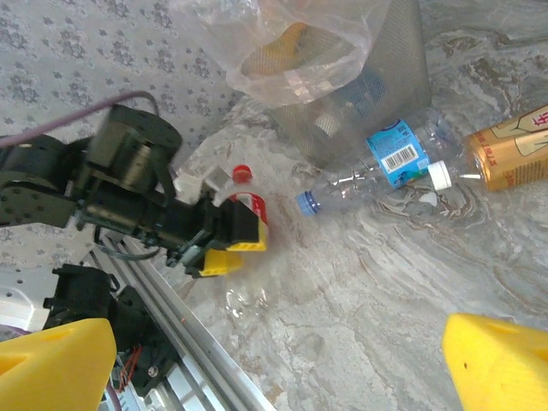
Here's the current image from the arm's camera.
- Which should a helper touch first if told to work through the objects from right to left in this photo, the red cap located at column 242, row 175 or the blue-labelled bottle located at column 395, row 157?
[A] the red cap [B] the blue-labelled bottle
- B
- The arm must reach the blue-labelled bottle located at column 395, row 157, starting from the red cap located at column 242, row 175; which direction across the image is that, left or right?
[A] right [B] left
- A
